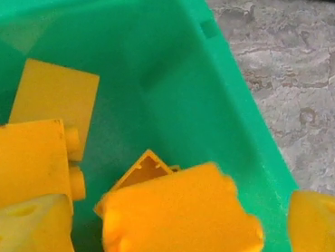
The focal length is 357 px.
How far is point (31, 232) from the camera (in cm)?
7.0
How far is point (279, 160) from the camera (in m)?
0.128
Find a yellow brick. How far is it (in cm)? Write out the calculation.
Pixel: (182, 227)
Edges: (103, 229), (262, 229)
Size in the image = 262 - 103 = 159 px
Real size ≈ 4.5 cm
Depth = focal length * real size / size in the image = 357 * 4.5 / 159 = 10.1 cm
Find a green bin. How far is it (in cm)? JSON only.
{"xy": [151, 6], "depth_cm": 14.5}
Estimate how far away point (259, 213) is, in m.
0.136
